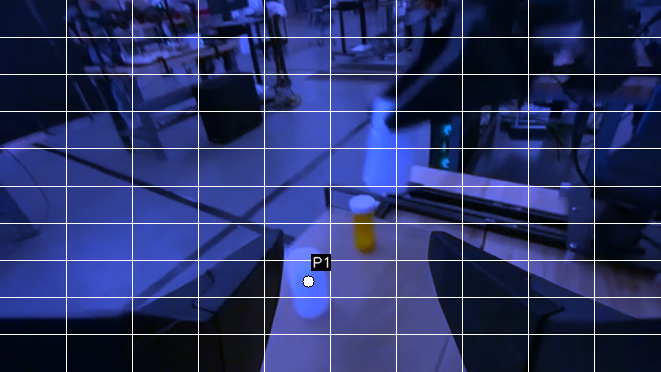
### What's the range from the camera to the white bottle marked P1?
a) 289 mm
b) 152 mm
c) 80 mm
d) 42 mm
a

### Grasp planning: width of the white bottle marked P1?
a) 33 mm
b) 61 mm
a

